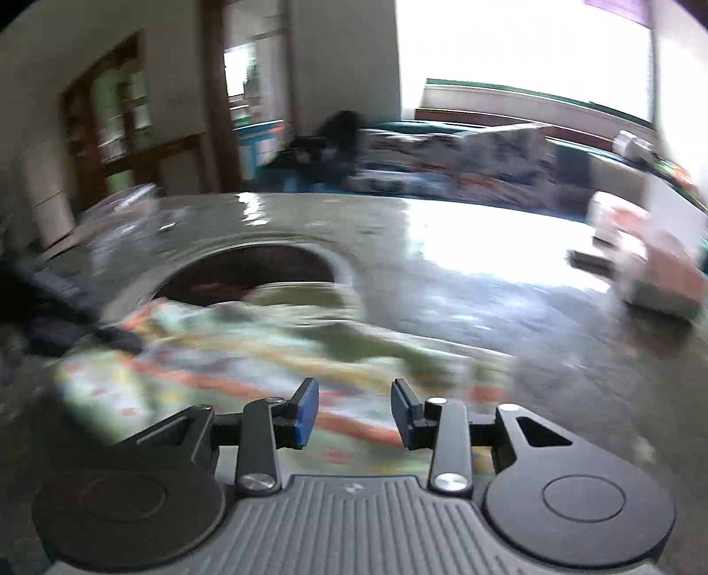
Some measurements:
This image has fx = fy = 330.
Prompt: am i right that pixel (x=218, y=106) is further from camera than pixel (x=505, y=425)
Yes or no?
Response: Yes

Prompt: What's the camera depth reading for the spot at (x=248, y=345)?
Response: 22.6cm

Prompt: From the viewpoint of this shot, is pixel (x=195, y=174) under 110cm away? Yes or no?
Response: No

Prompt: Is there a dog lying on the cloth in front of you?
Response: No, there's no dog.

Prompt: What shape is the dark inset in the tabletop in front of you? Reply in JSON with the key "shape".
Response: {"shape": "round"}

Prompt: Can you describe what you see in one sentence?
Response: A striped, patterned cloth lies on a shiny grey surface in front of my gripper, with a sofa and a bright window blurred in the background.

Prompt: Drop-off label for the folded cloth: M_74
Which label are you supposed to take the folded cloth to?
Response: The folded cloth should go to M_74.

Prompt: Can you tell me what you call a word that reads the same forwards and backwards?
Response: A palindrome

Prompt: Please tell me the depth of pixel (x=451, y=46) as seen from the camera.
Response: 192.3cm

